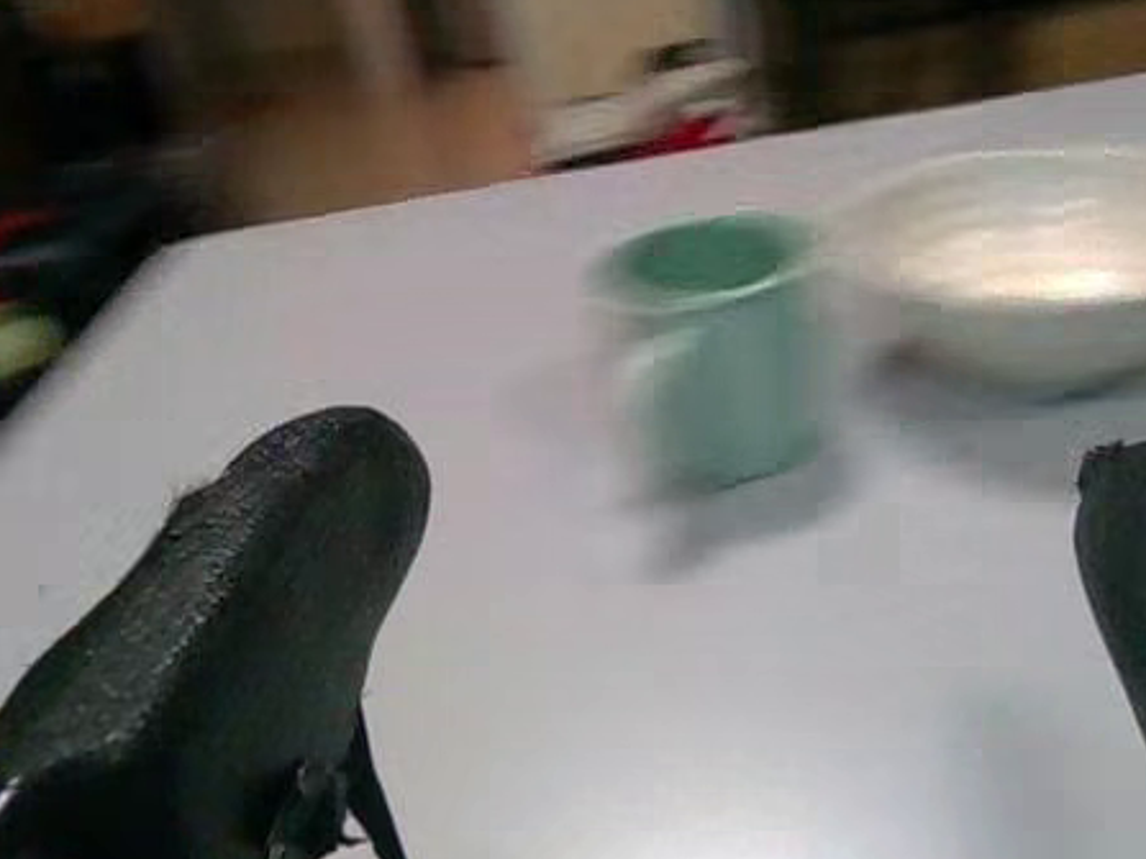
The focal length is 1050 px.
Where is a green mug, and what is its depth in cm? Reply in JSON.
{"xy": [724, 265], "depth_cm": 39.6}
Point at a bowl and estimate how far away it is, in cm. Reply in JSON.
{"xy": [1049, 270], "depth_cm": 44.3}
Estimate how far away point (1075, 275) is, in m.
0.438
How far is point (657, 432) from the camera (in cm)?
35.9
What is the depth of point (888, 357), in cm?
43.8
